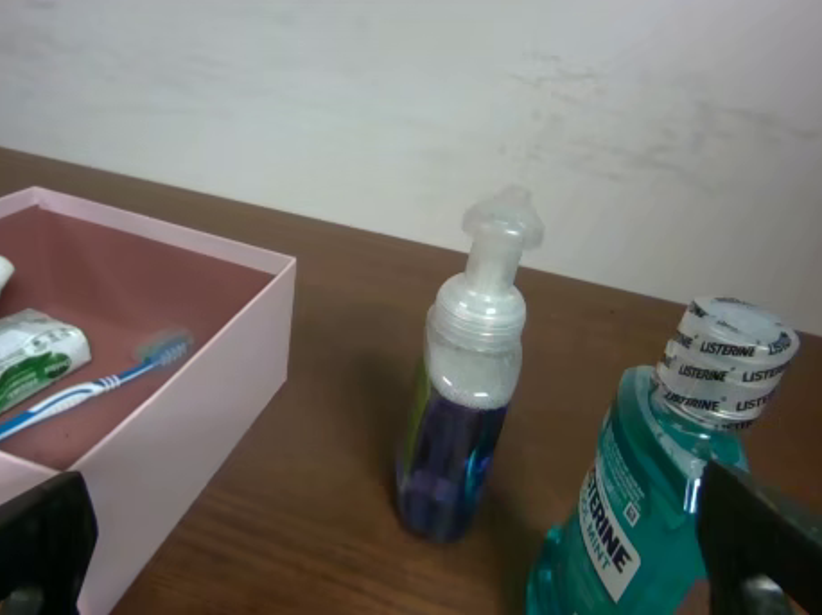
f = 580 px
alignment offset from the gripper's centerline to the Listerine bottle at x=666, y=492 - right by 3.5 inches; down by 2.3 inches
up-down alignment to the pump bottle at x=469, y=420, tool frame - down by 3.4 inches
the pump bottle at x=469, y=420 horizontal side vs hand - right
